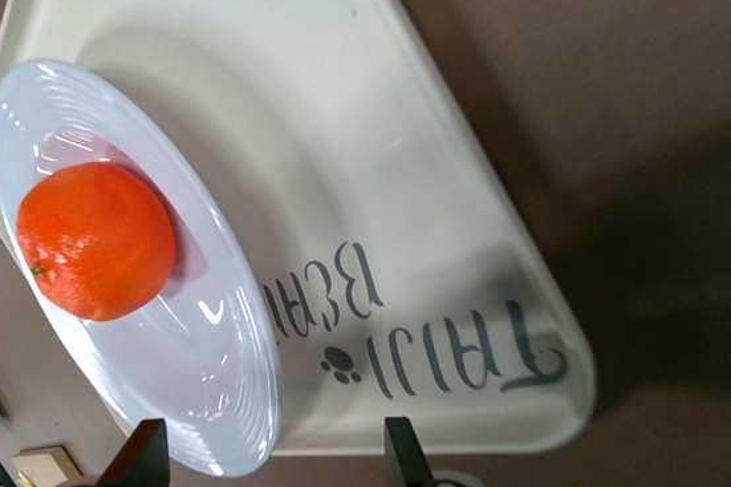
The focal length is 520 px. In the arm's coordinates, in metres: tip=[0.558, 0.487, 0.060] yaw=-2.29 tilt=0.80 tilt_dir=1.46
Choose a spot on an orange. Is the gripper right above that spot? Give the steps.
Orange: pixel (96, 230)
Going straight down, the gripper lands at: (379, 338)
Gap right in the picture ≈ -0.118 m
Gap up in the picture ≈ 0.028 m
Picture right, in the arm's axes = (cos(yaw), sin(yaw)) = (cos(-2.29), sin(-2.29)) = (-0.659, -0.752)
Picture up, in the arm's axes = (-sin(yaw), cos(yaw)) = (0.752, -0.659)
Move = gap right × picture right + gap up × picture up = -0.118 × (-0.659, -0.752) + 0.028 × (0.752, -0.659) = (0.099, 0.070) m
Goal = tip + move = (0.558, 0.487) + (0.099, 0.070) = (0.657, 0.557) m
Length of the move = √(0.099² + 0.070²) = 0.121 m
Lined up (within 0.02 m)? 0.121 ≥ 0.02, so no
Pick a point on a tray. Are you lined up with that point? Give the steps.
Tray: pixel (267, 47)
Going straight down, the gripper lands at: (379, 338)
Gap right in the picture ≈ -0.053 m
Gap up in the picture ≈ 0.104 m
Picture right, in the arm's axes = (cos(yaw), sin(yaw)) = (cos(-2.29), sin(-2.29)) = (-0.659, -0.752)
Picture up, in the arm's axes = (-sin(yaw), cos(yaw)) = (0.752, -0.659)
Move = gap right × picture right + gap up × picture up = -0.053 × (-0.659, -0.752) + 0.104 × (0.752, -0.659) = (0.113, -0.029) m
Goal = tip + move = (0.558, 0.487) + (0.113, -0.029) = (0.671, 0.458) m
Length of the move = √(0.113² + (-0.029)²) = 0.117 m
Lined up (within 0.02 m)? 0.117 ≥ 0.02, so no
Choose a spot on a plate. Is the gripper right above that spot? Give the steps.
Plate: pixel (190, 360)
Going straight down, the gripper lands at: (379, 338)
Gap right in the picture ≈ -0.116 m
Gap up in the picture ≈ -0.072 m
Picture right, in the arm's axes = (cos(yaw), sin(yaw)) = (cos(-2.29), sin(-2.29)) = (-0.659, -0.752)
Picture up, in the arm's axes = (-sin(yaw), cos(yaw)) = (0.752, -0.659)
Move = gap right × picture right + gap up × picture up = -0.116 × (-0.659, -0.752) + (-0.072) × (0.752, -0.659) = (0.022, 0.135) m
Goal = tip + move = (0.558, 0.487) + (0.022, 0.135) = (0.580, 0.622) m
Length of the move = √(0.022² + 0.135²) = 0.137 m
Lined up (within 0.02 m)? 0.137 ≥ 0.02, so no
